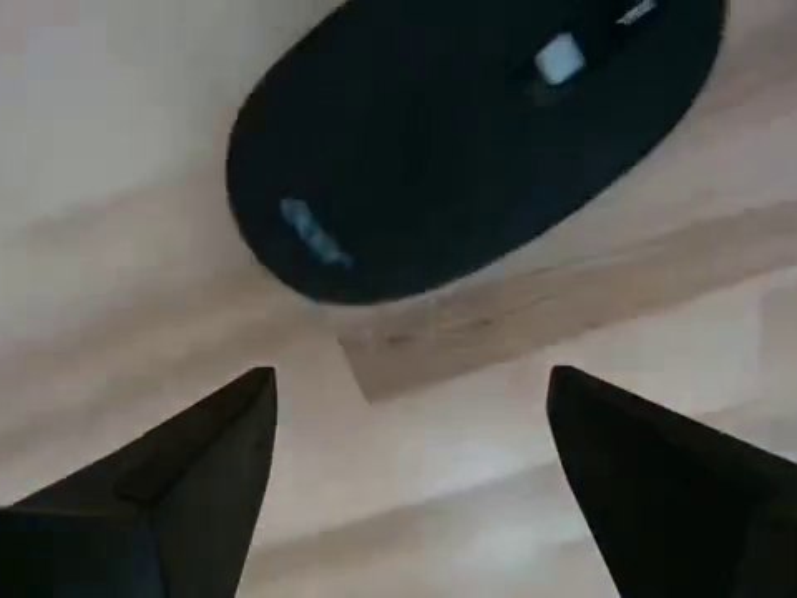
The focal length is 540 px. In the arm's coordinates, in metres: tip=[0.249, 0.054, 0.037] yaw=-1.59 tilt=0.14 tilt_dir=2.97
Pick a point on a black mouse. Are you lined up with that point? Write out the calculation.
Black mouse: at (472, 142)
Going straight down, the gripper lands at: (411, 309)
Offset right in the image ~ 0.010 m
Offset up in the image ~ 0.044 m
Image right, in the arm's axes = (cos(yaw), sin(yaw)) = (cos(-1.59), sin(-1.59)) = (-0.019, -1.000)
Image up, in the arm's axes = (-sin(yaw), cos(yaw)) = (1.000, -0.019)
Move = offset right * image right + offset up * image up = 0.010 * (-0.019, -1.000) + 0.044 * (1.000, -0.019) = (0.044, -0.011) m
Target = tip + move = (0.249, 0.054) + (0.044, -0.011) = (0.293, 0.043) m
Distance to move = sqrt(0.044**2 + (-0.011)**2) = 0.045 m
Lined up (within 0.02 m)? 0.045 >= 0.02, so no
